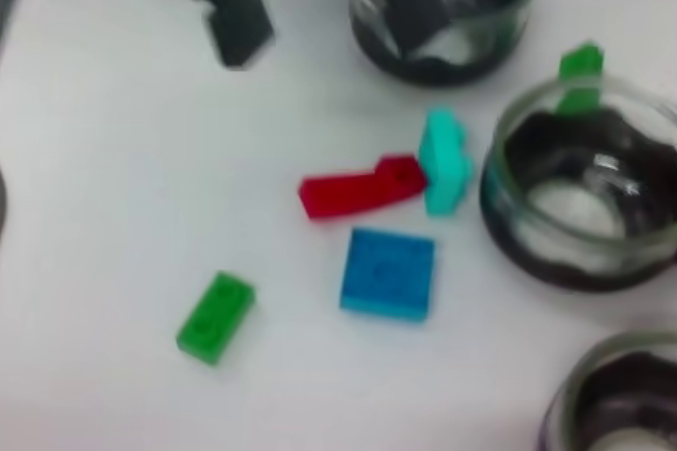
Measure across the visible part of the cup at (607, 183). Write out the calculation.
Real span: about 7.9 cm
Endpoints: (585, 78), (630, 285)
Apparent span = sqrt((630 - 585)^2 + (285 - 78)^2) = 212 px
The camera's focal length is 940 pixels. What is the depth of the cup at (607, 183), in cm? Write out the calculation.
Distance from the camera = focal length * real span / apparent span = 940 * 7.9 / 212 = 35.0 cm
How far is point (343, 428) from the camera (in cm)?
32.8
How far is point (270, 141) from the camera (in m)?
0.403
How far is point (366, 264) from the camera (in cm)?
35.7
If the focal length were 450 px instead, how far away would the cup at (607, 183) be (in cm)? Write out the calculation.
Distance from the camera = focal length * real span / apparent span = 450 * 7.9 / 212 = 16.8 cm
